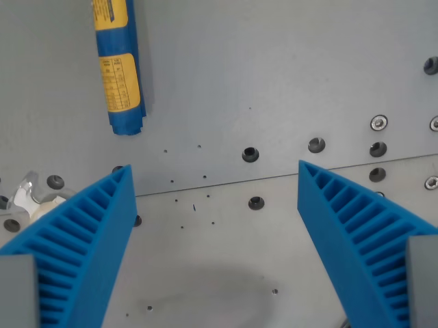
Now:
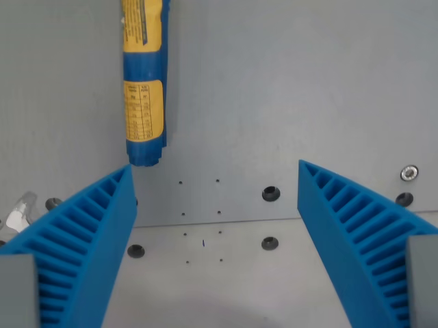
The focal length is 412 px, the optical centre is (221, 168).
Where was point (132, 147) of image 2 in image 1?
[113, 118]
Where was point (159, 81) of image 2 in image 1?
[130, 54]
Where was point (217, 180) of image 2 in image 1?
[199, 146]
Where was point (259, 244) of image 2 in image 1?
[246, 205]
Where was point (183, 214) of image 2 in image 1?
[171, 181]
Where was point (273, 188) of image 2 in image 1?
[252, 149]
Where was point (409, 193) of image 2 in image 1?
[383, 143]
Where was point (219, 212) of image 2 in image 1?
[204, 176]
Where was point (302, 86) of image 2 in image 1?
[264, 48]
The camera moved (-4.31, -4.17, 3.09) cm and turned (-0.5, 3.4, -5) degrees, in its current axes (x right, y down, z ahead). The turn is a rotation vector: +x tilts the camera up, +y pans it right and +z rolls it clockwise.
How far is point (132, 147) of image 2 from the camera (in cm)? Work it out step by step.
Same point in image 1: (113, 118)
Lens distortion: small
Without the rotation = (113, 118) rotated by (0.5, -3.4, 5) degrees = (91, 103)
Disparity in y = 103 - 147 = -44 px
Pixels from centre = 103 - 168 = -65 px
Depth = (focal length * move down - pixels from centre * move ahead) / disparity = (412 * (-4.17) - (-65) * 3.09) / (-44) = (-1718.04 - (-200.85)) / (-44) = -1517.19 / (-44) = 34.5 cm
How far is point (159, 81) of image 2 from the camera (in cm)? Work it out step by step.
Same point in image 1: (130, 54)
Lens distortion: small
Without the rotation = (130, 54) rotated by (0.5, -3.4, 5) degrees = (114, 40)
Disparity in x = 114 - 159 = -45 px
Pixels from centre = 114 - 221 = -107 px
Depth = (focal length * move right - pixels from centre * move ahead) / disparity = (412 * (-4.31) - (-107) * 3.09) / (-45) = (-1775.72 - (-330.63)) / (-45) = -1445.09 / (-45) = 32.1 cm
